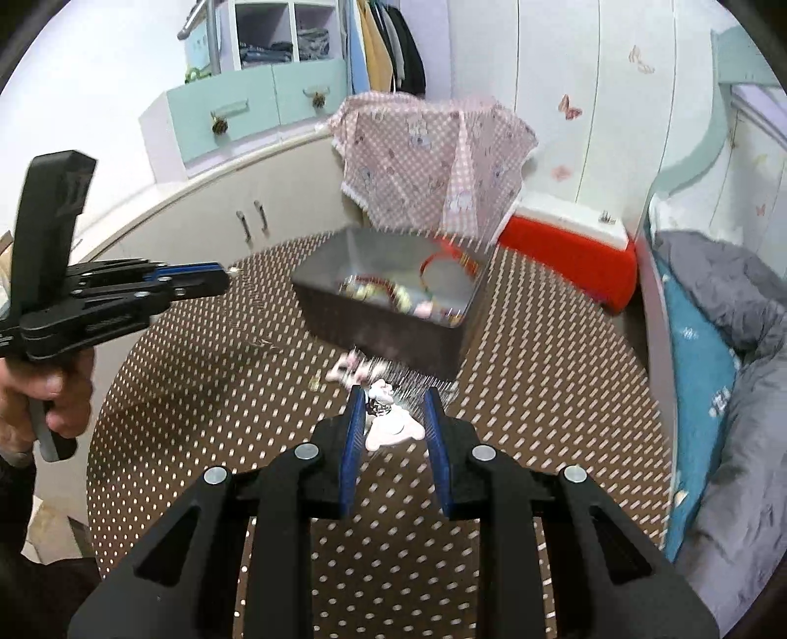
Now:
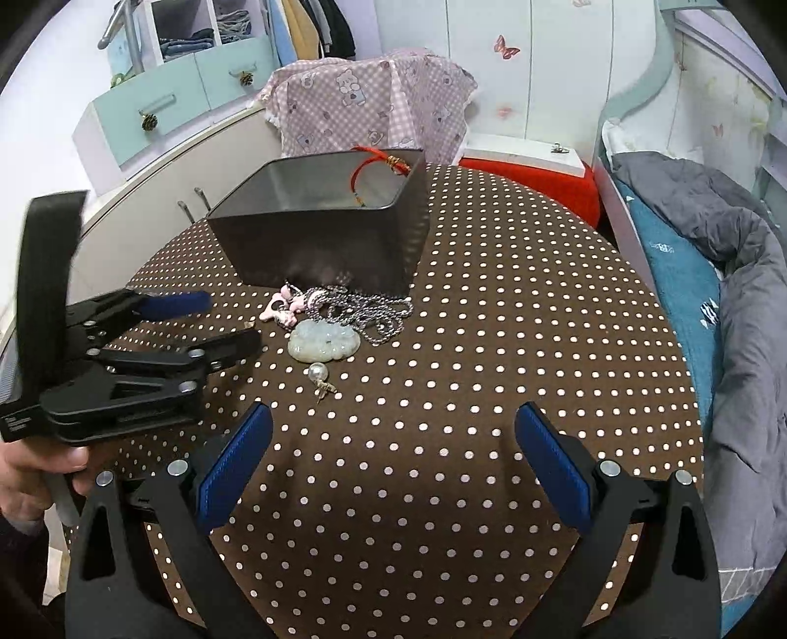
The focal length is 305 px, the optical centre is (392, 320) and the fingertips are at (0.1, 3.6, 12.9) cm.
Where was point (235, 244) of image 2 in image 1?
[308, 300]
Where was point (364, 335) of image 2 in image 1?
[414, 412]
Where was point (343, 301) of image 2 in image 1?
[402, 378]
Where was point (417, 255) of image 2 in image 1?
[469, 343]
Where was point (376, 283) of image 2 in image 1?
[432, 372]
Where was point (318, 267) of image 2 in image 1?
[383, 344]
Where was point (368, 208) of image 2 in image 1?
[440, 323]
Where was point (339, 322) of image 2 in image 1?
[396, 397]
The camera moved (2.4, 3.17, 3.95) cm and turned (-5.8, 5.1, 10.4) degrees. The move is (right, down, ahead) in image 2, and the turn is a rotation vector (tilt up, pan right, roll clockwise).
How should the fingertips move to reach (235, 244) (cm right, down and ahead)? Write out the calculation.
Same point in image 1: (308, 300)
Lens distortion: too large to triangulate
Estimated depth ~ 19.2 cm
Right of the camera ~ -11.2 cm
Down from the camera ~ -5.4 cm
Offset = (right, down, depth) - fingertips = (-11.2, -5.4, 19.2) - (0.1, 3.6, 12.9) = (-11.3, -9.0, 6.3) cm
Would the fingertips close on that exact spot? no
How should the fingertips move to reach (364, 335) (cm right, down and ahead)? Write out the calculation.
Same point in image 1: (414, 412)
Lens distortion: small
Corrected for the turn = (414, 412) rotated by (5.8, -5.1, -10.4) degrees = (400, 376)
Disparity in y = 376 - 335 = 41 px
Pixels from centre = 376 - 320 = 56 px
Depth = (focal length * move down - pixels from centre * move ahead) / disparity = (305 * 3.17 - 56 * 3.95) / 41 = (966.85 - 221.2) / 41 = 745.65 / 41 = 18.2 cm
Right of the camera = (x - centre x) * depth / focal length = (364 - 392) * 18.2 / 305 = -1.7 cm
Down from the camera = (y - centre y) * depth / focal length = (335 - 320) * 18.2 / 305 = 0.9 cm
Offset = (right, down, depth) - fingertips = (-1.7, 0.9, 18.2) - (0.1, 3.6, 12.9) = (-1.8, -2.7, 5.3) cm
Would the fingertips close on that exact spot? no
